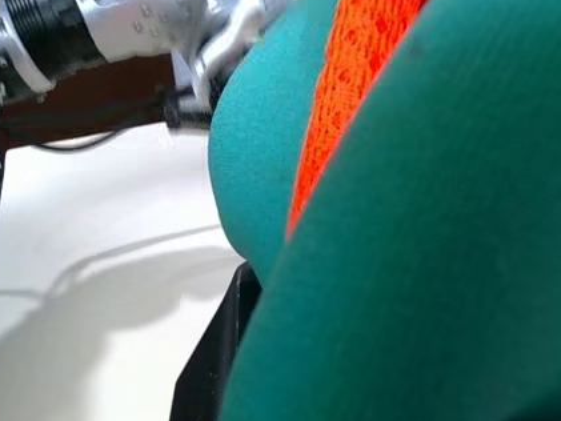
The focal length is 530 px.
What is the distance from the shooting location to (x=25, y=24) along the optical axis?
313mm

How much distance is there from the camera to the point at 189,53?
0.339m

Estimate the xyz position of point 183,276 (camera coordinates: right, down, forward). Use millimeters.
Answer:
(-79, 54, 425)

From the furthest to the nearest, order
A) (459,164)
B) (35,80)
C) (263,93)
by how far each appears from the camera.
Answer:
(35,80) > (263,93) > (459,164)

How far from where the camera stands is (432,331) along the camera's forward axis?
0.055m

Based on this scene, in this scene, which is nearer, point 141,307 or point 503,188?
point 503,188

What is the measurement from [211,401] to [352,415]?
0.071 feet

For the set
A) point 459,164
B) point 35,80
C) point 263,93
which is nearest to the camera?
point 459,164

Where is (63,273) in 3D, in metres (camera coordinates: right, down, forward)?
(-0.186, 0.054, 0.439)

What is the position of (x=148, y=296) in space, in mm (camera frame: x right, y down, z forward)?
(-104, 68, 407)

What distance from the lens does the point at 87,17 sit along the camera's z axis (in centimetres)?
31.6

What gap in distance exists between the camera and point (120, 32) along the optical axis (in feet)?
1.067

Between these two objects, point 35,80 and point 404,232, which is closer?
point 404,232

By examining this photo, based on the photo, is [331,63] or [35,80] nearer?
[331,63]

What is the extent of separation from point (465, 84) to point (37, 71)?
0.331 m

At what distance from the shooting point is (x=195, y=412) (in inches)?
2.71

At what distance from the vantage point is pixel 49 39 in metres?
0.318

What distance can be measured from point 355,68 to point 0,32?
316 mm

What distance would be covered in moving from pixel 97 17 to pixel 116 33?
0.014 meters

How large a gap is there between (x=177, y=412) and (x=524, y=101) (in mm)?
57

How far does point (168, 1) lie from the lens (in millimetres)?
320

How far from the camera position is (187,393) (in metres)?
0.073

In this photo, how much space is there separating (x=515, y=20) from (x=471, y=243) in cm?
2.2
